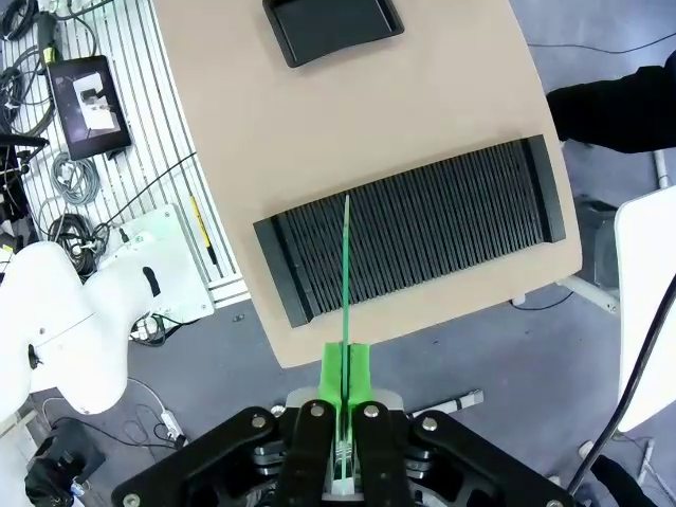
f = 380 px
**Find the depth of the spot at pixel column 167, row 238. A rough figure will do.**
0.74 m.

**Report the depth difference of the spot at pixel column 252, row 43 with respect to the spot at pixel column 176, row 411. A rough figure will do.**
-1.15 m.

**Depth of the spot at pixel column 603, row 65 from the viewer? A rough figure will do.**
1.30 m.

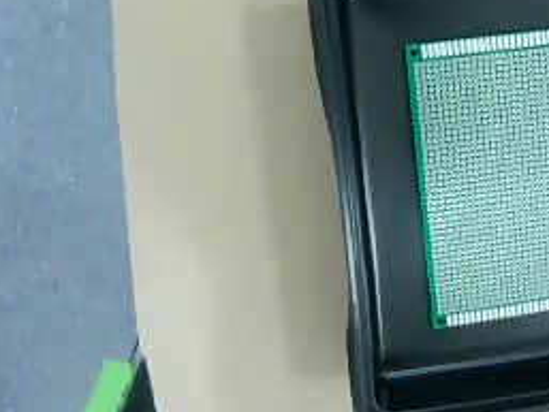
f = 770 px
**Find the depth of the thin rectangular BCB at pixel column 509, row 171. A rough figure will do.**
0.30 m.

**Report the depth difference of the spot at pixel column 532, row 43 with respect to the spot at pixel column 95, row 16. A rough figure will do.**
-0.86 m.

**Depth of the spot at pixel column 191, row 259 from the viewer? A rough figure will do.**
0.31 m.

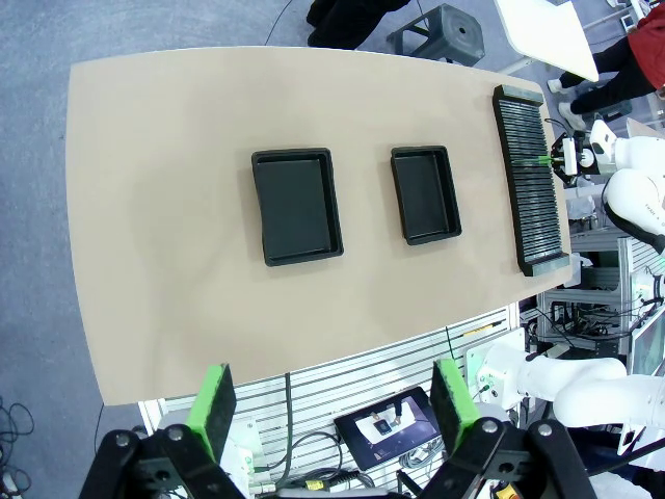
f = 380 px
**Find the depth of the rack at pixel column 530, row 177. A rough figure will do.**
0.85 m.

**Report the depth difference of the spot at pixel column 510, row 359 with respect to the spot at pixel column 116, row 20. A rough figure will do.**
-0.30 m.

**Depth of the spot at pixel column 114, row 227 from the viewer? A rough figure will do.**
0.53 m.

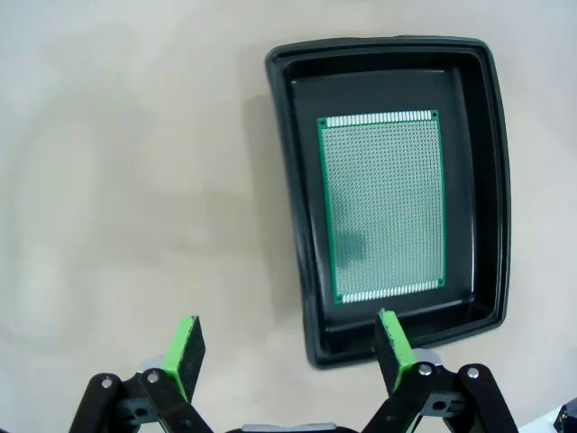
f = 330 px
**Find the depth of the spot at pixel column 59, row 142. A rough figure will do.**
0.19 m.

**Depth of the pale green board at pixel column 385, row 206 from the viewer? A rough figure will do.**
0.20 m.

